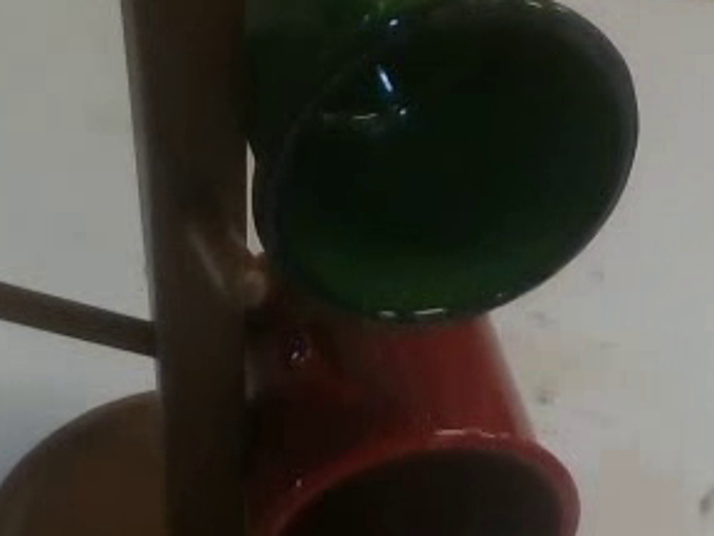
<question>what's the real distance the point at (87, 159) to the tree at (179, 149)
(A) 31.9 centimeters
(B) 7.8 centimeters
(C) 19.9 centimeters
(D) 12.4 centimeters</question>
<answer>A</answer>
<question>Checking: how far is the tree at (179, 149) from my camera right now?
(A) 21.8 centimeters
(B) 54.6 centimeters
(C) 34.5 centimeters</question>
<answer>C</answer>
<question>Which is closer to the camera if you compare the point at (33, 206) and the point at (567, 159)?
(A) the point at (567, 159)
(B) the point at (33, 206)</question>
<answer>A</answer>
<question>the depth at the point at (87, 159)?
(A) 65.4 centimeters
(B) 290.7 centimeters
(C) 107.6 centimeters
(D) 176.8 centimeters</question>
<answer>A</answer>
